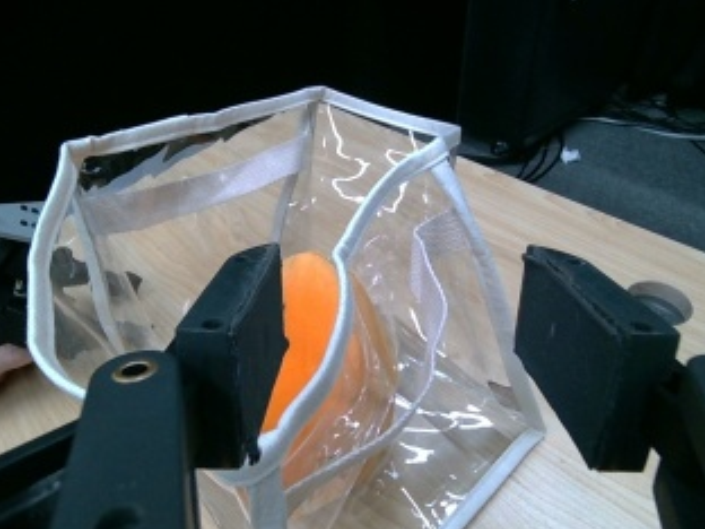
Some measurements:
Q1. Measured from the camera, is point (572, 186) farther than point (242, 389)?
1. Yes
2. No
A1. 1

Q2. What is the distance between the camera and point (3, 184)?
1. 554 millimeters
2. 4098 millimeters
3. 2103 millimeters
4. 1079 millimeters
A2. 4

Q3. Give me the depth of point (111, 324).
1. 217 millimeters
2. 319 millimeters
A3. 2

